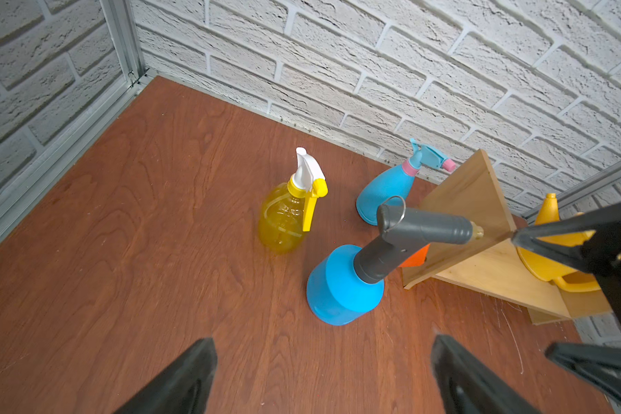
the light-blue spray bottle at column 394, row 181 distance (gripper tips) (cm) ... 38
the yellow bottle at column 288, row 206 distance (gripper tips) (cm) ... 25
